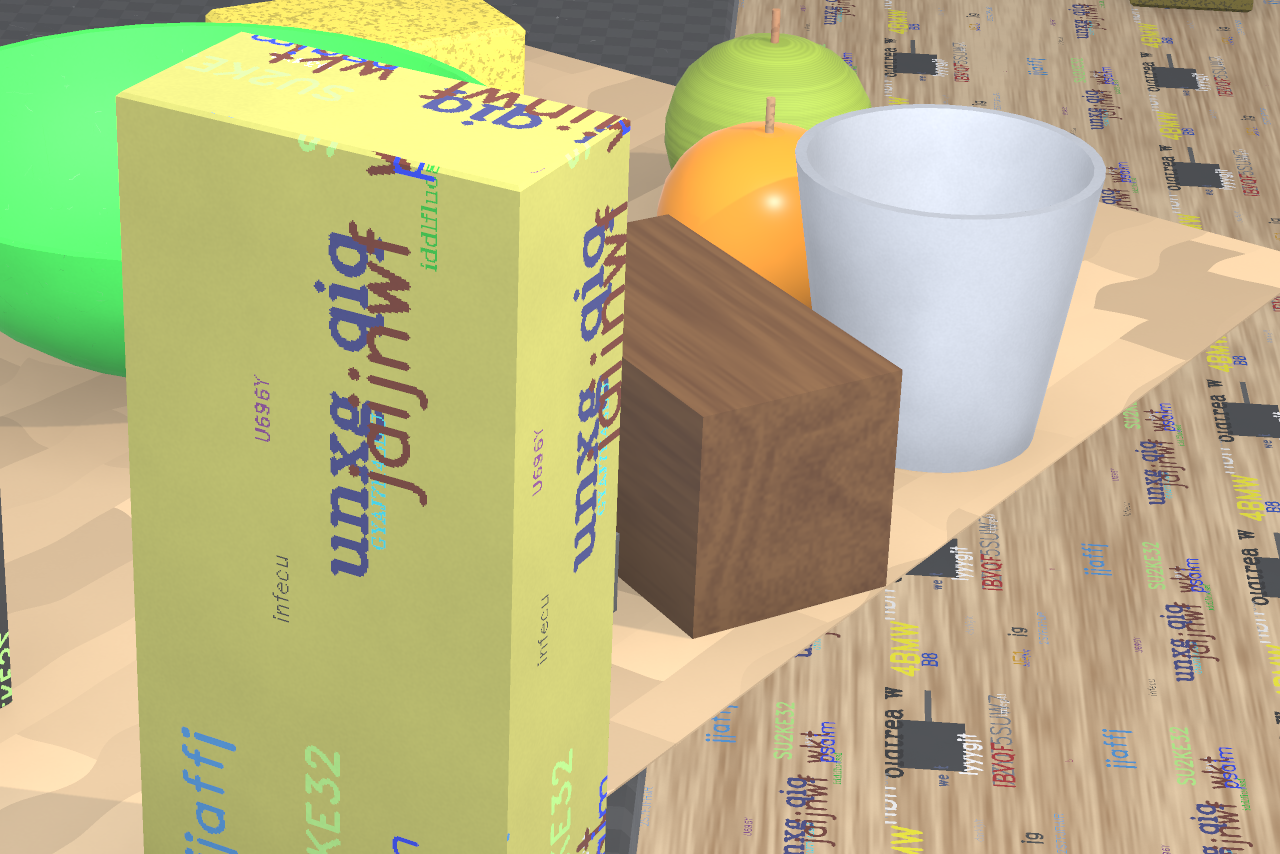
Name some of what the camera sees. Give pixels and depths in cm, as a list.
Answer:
- block (745,441): 77.1 cm

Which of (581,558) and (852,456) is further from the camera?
(852,456)

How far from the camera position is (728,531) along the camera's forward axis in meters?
0.779

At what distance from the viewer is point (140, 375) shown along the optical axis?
625 millimetres

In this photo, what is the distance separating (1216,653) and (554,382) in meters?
1.453

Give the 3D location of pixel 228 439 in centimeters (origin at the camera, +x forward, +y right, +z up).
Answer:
(62.1, -7.7, -0.2)

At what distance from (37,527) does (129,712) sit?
9.3cm

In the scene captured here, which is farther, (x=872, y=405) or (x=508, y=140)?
(x=872, y=405)

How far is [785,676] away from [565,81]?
881mm

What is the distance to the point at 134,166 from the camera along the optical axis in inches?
23.86

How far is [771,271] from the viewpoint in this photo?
91.6 centimetres

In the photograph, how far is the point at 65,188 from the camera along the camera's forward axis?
38.26 inches

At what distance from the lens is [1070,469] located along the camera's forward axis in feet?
7.252

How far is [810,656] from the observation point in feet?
6.486

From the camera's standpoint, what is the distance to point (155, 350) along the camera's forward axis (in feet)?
2.036

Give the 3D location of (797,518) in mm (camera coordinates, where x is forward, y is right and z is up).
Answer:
(789, 37, -22)

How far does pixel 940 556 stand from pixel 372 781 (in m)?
1.478
